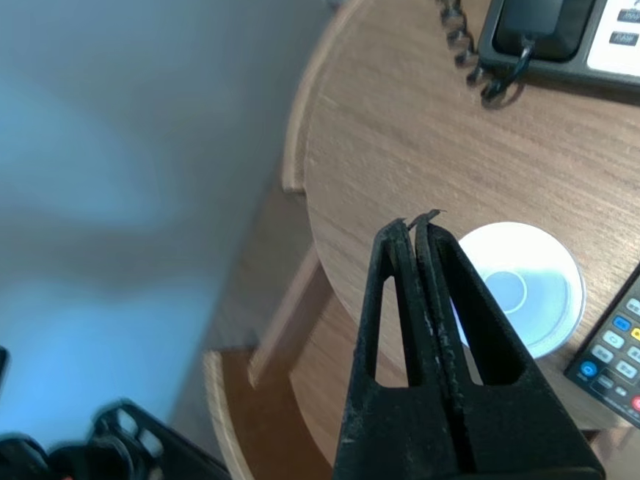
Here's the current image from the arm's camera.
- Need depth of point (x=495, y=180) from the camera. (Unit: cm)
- The camera is 33.4 cm from point (x=495, y=180).
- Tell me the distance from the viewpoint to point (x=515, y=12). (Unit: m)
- It's about 0.271 m away.
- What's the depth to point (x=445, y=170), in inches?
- Approximately 14.0 in.
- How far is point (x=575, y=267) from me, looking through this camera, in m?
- Roughly 0.293 m.
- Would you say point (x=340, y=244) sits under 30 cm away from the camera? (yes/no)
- No.
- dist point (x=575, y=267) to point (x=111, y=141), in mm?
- Roughly 683 mm.
